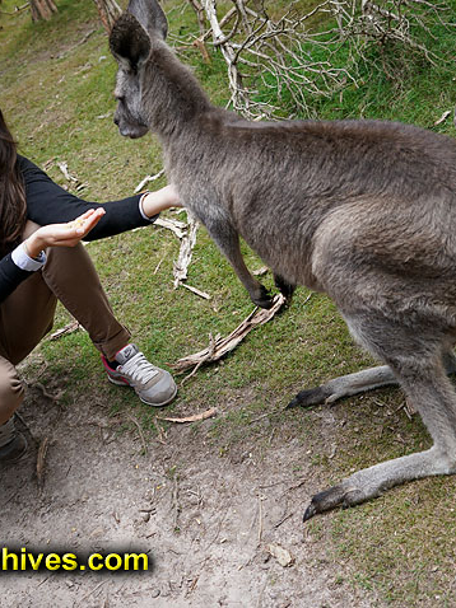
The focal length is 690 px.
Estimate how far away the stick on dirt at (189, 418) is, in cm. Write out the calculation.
Endpoints: (163, 421), (217, 409)
Real size: about 23.4 cm
Size in the image = sqrt((217 - 163)^2 + (421 - 409)^2) = 55 px
Distance from the camera = focal length * real size / size in the image = 690 * 23.4 / 55 = 293.6 cm
